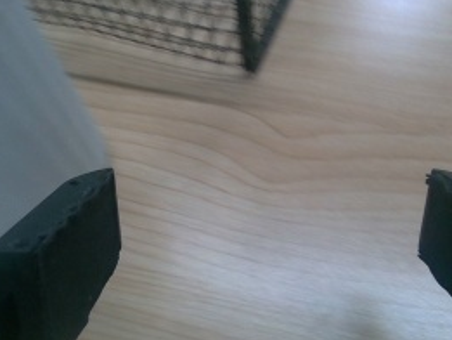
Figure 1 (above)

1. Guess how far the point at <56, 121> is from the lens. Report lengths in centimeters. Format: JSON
{"result_cm": 13.1}
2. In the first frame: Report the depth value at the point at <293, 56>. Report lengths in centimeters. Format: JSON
{"result_cm": 20.4}
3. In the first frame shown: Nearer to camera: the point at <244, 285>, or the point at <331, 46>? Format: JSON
{"result": "point at <244, 285>"}
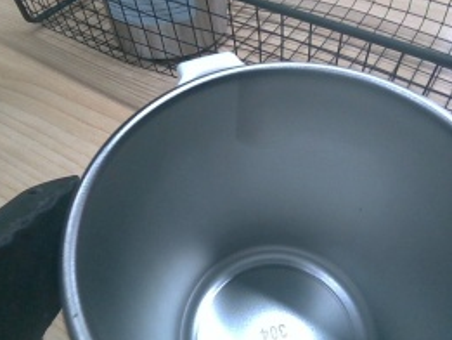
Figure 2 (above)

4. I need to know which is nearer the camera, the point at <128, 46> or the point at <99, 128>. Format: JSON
{"result": "point at <99, 128>"}
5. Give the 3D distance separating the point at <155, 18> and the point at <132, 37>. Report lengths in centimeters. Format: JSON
{"result_cm": 3.0}
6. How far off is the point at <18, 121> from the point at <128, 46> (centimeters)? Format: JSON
{"result_cm": 9.1}
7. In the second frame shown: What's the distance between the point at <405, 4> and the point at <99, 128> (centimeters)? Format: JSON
{"result_cm": 25.4}
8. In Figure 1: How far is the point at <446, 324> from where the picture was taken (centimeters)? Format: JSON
{"result_cm": 12.5}
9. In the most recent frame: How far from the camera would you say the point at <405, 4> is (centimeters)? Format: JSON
{"result_cm": 29.4}
